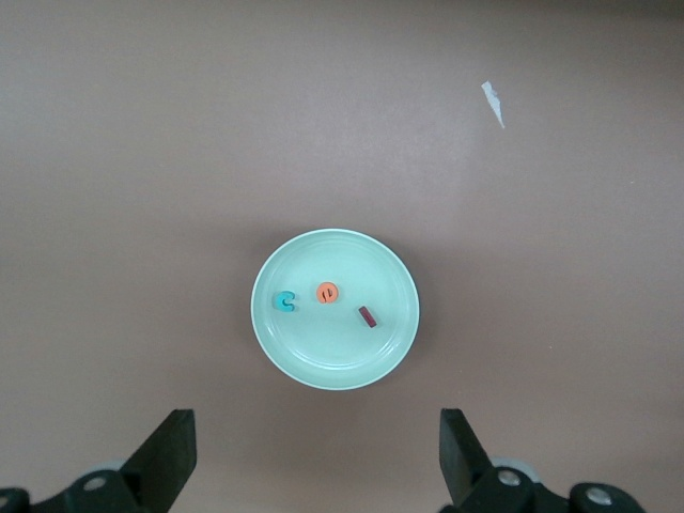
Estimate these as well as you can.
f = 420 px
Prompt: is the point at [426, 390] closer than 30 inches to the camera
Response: Yes

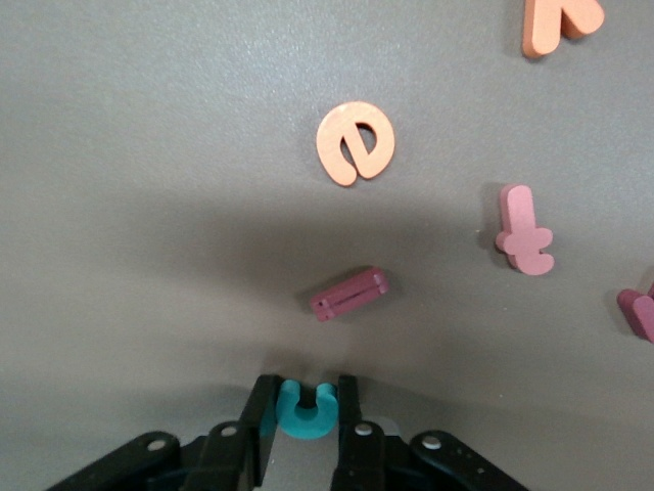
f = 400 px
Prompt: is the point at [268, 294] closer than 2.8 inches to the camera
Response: No

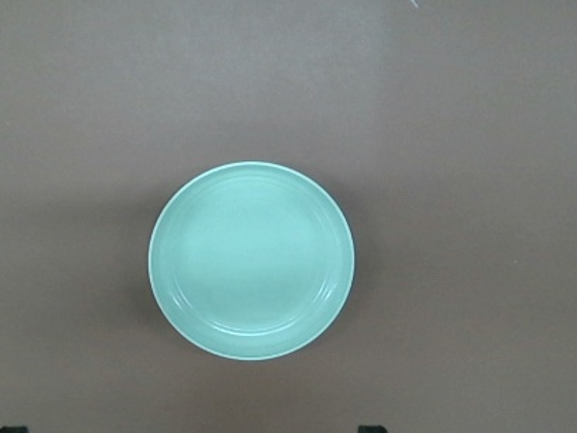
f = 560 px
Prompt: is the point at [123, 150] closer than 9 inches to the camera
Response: No

